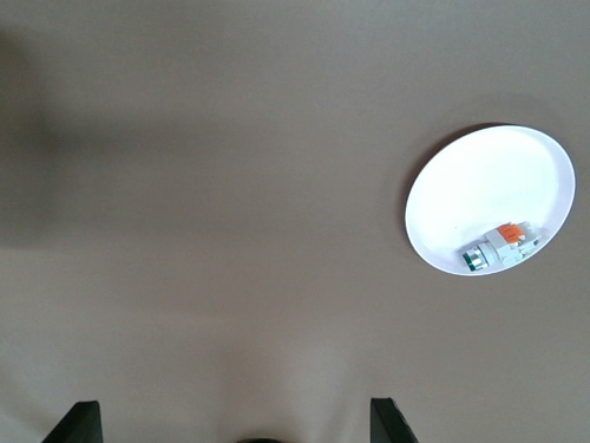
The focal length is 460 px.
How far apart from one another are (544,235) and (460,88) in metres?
0.21

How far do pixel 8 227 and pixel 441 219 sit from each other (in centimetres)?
51.8

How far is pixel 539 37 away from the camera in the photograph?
46.5 cm

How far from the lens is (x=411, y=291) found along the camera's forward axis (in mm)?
600

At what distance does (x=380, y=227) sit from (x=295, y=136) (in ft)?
0.50

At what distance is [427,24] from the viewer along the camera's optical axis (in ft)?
1.49

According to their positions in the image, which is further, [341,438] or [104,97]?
[341,438]

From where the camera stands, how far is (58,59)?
44.7 centimetres

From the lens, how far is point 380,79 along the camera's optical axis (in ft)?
1.56

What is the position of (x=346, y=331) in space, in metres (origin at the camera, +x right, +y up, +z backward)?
(0.070, -0.151, -0.626)

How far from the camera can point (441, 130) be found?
0.50m

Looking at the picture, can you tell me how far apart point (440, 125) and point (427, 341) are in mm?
306

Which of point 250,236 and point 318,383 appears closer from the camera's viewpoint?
point 250,236

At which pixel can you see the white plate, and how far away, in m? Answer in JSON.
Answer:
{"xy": [490, 199], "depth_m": 0.537}

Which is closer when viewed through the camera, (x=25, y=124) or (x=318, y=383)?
(x=25, y=124)

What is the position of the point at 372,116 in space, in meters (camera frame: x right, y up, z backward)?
(0.081, 0.110, -0.491)

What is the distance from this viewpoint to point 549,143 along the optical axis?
0.50 metres

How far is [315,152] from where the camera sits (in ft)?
1.66
